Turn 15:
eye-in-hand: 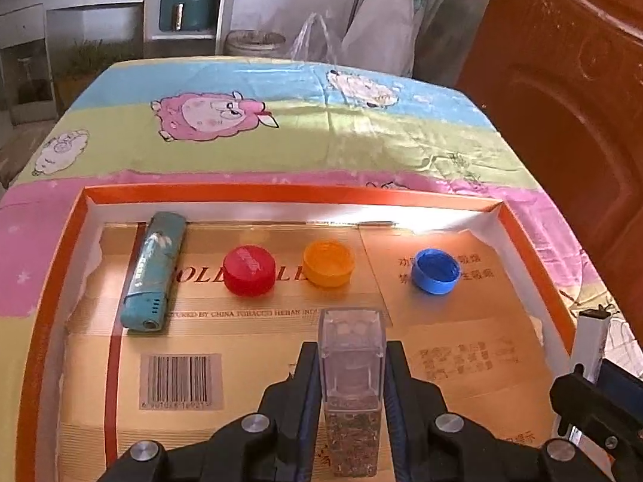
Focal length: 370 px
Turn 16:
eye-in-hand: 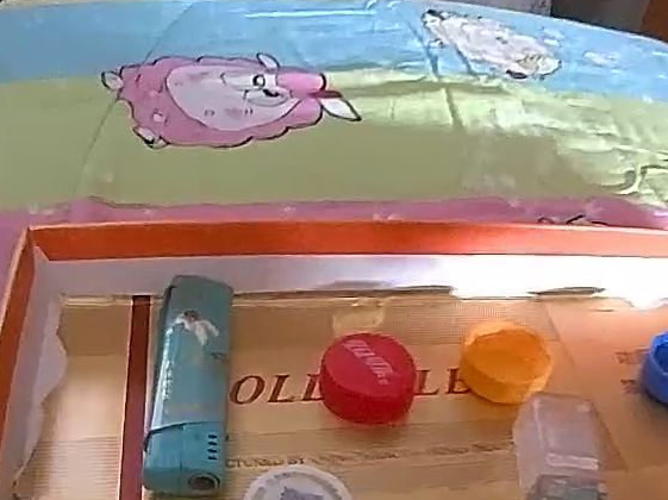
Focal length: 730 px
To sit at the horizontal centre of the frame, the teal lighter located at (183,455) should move right.
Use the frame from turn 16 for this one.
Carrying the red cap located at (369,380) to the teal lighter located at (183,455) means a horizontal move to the left in the frame.
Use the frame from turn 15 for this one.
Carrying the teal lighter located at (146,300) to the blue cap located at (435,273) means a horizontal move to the right in the frame.
